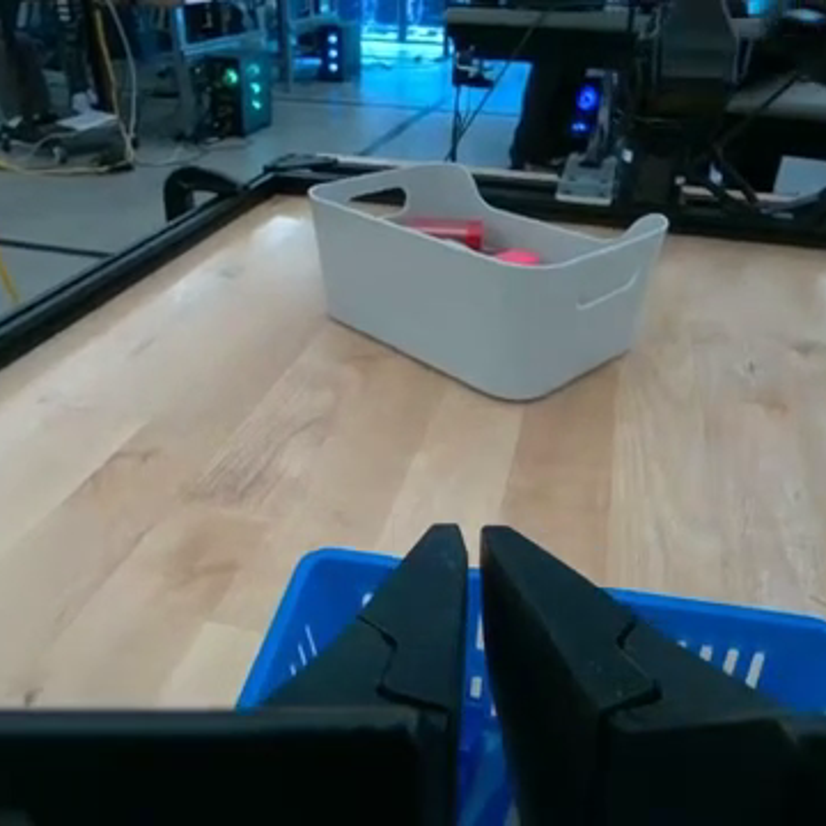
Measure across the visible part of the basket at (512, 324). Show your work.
Actual size: about 20.1 cm
Edge pixels: (317, 241), (635, 320)
Size in the image = sqrt((635 - 317)^2 + (320 - 241)^2) = 328 px
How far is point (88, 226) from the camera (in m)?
3.34
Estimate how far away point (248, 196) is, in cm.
70.7
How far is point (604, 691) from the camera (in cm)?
6.1
